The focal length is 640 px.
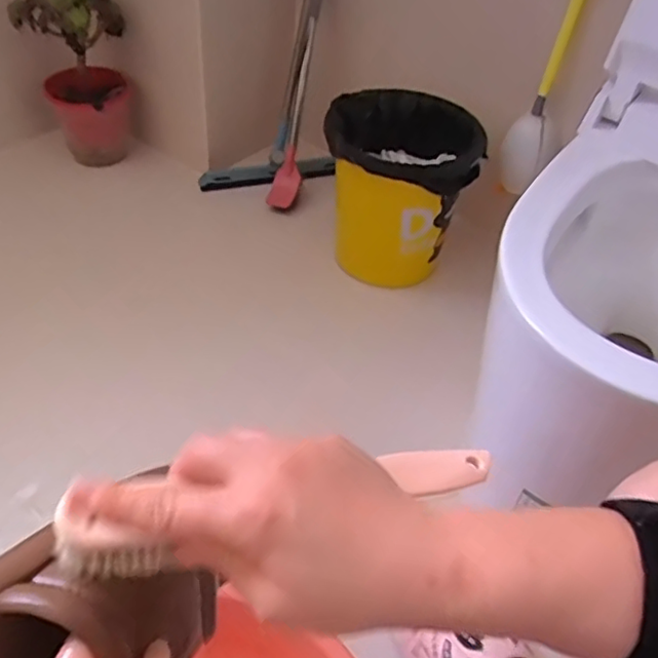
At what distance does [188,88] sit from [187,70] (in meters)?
0.04

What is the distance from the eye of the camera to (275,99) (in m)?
1.42

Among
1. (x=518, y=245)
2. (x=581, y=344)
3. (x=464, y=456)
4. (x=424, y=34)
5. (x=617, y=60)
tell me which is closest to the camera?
(x=464, y=456)

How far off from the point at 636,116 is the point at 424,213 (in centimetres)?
37.1

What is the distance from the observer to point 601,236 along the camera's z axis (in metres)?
0.89

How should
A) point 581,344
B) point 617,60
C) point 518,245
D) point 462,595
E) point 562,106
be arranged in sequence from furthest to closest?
point 562,106
point 617,60
point 518,245
point 581,344
point 462,595

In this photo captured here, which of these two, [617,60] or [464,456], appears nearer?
[464,456]

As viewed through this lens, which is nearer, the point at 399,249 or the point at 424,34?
the point at 399,249

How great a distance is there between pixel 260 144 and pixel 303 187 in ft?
0.51

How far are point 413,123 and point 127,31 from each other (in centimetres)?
66.0

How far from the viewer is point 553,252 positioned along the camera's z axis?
916 millimetres

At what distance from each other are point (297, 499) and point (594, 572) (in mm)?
131

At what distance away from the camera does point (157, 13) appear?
1.34 meters

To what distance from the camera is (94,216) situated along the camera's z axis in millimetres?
1510

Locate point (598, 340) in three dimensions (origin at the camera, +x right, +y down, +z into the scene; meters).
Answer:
(0.243, 0.010, 0.568)

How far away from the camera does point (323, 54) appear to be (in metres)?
1.57

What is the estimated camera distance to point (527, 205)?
2.509 ft

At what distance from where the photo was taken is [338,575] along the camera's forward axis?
0.27 m

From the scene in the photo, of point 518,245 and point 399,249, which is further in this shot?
point 399,249

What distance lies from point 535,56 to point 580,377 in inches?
38.34

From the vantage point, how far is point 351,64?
1556mm

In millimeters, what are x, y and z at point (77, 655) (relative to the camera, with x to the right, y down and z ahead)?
(-109, 142, 285)

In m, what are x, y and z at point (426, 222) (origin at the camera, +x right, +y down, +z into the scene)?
(0.173, -0.189, 1.126)
